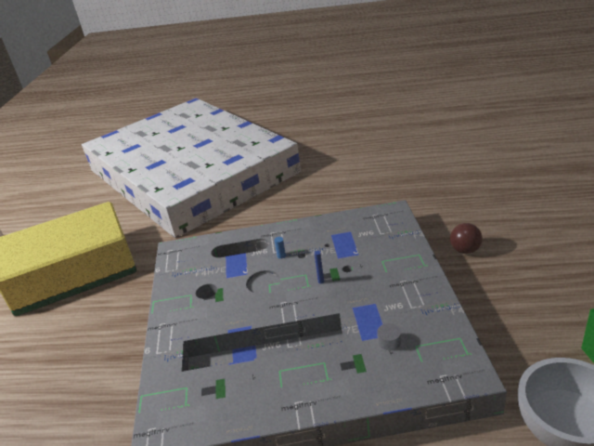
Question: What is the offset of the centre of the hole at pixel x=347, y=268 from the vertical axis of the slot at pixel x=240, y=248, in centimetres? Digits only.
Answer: 9.6

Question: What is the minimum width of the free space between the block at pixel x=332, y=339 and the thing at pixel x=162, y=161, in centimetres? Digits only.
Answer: 3.2

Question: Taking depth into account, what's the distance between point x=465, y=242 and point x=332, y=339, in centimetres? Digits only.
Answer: 13.6

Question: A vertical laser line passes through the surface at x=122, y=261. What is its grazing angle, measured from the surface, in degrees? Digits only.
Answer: 0

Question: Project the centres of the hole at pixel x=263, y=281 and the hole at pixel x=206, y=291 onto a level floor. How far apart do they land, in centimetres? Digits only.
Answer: 4.4

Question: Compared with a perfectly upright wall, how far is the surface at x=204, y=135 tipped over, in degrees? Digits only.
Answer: 90

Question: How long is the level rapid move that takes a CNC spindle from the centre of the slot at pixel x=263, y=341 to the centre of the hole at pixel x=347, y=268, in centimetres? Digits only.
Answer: 9.1

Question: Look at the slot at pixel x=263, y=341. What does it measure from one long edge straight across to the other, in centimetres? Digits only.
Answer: 2.8

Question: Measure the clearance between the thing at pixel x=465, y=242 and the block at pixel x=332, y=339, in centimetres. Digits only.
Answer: 2.1

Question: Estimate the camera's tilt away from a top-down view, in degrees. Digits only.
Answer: 55

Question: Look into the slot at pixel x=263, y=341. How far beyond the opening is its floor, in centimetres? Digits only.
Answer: 1.7

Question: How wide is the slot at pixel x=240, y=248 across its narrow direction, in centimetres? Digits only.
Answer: 1.7

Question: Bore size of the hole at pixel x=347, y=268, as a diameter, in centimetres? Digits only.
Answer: 0.8

